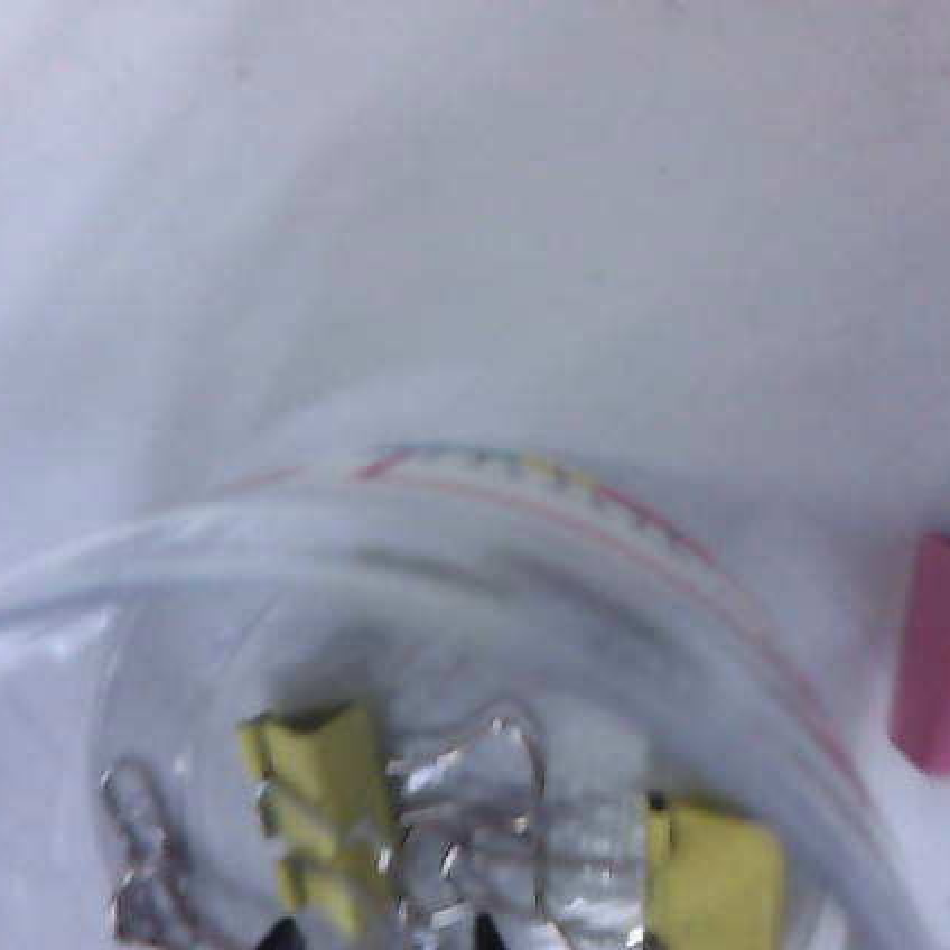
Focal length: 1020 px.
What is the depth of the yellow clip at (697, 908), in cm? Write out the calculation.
Physical size ≈ 1.6 cm
Edges: (645, 905), (782, 915)
Size in pixels = sqrt((782 - 645)^2 + (915 - 905)^2) = 137 px
Depth = focal length * physical size / size in pixels = 1020 * 1.6 / 137 = 11.9 cm
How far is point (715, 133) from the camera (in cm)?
11.6
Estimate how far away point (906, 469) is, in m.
0.12
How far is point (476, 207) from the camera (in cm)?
12.1
